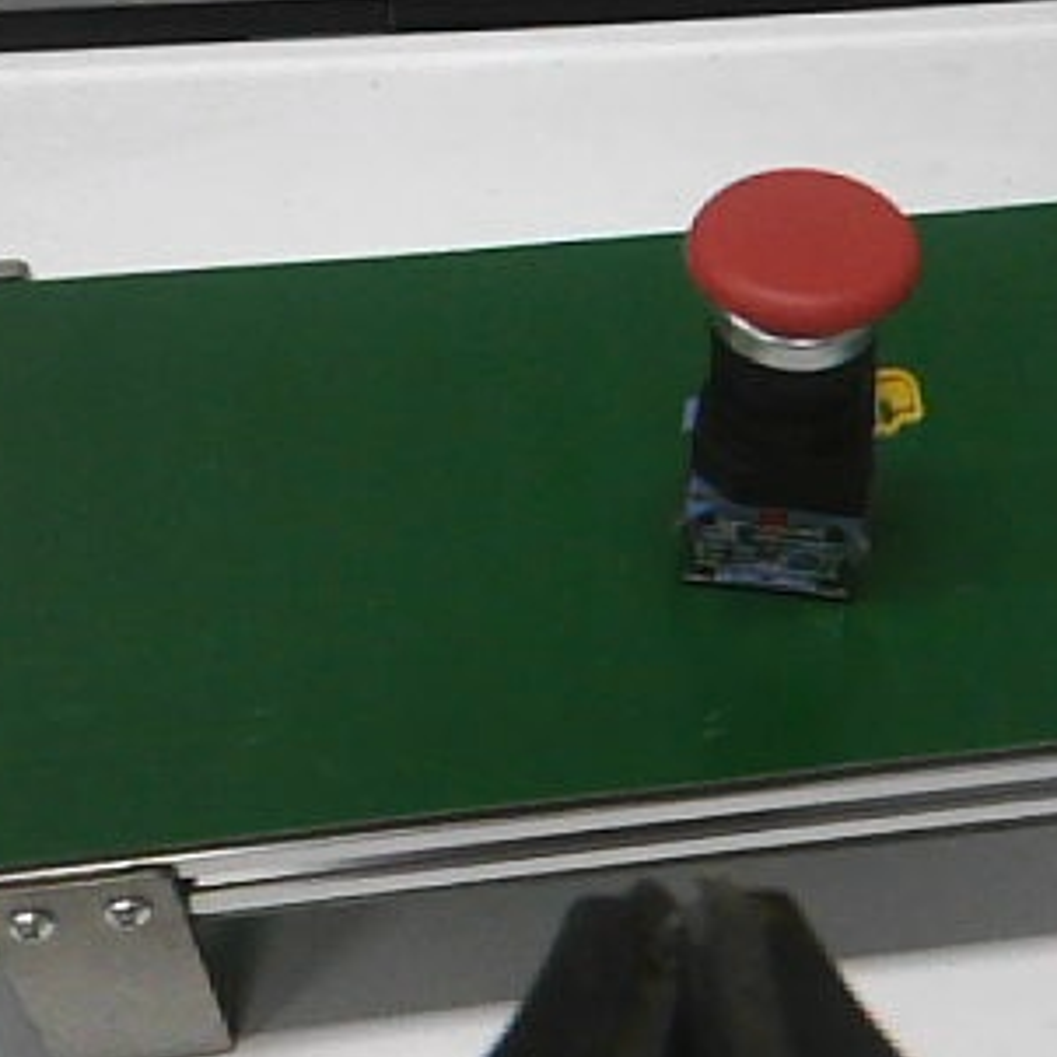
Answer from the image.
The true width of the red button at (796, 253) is 3.9 cm.
